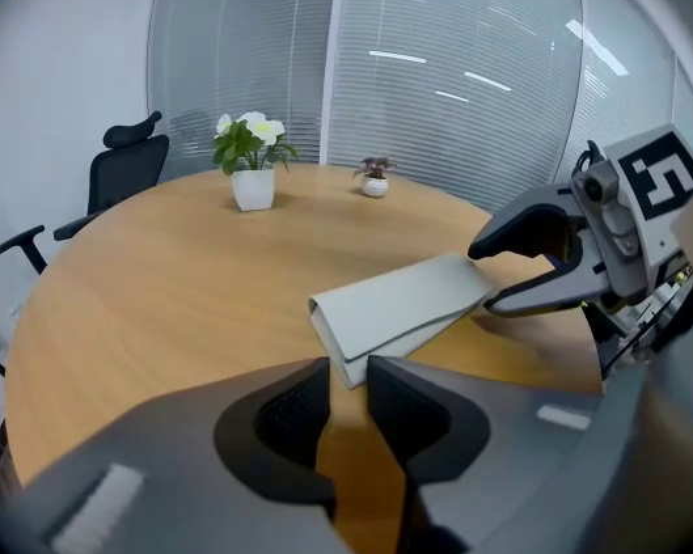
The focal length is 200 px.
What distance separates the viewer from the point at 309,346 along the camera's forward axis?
0.13 meters

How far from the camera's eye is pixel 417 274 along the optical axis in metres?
0.17

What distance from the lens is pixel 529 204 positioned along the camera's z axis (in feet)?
0.42

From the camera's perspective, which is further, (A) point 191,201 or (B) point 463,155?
(B) point 463,155

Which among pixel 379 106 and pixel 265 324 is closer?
pixel 265 324

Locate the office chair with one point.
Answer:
[119, 173]

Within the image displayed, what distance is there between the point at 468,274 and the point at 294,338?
0.17 m

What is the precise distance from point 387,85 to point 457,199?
0.53 metres

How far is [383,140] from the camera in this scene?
2.273ft

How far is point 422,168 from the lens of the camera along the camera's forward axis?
2.419 ft

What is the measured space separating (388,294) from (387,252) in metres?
0.11

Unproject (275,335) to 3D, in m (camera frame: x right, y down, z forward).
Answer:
(-0.051, 0.043, 0.136)

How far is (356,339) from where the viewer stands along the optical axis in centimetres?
11.8

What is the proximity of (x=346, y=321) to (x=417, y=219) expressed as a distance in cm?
29.1

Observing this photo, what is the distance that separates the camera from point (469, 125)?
589 millimetres

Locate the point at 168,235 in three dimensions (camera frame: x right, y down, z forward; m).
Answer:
(-0.256, -0.056, 0.222)

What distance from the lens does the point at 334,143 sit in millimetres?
724

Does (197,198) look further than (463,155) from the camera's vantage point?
No
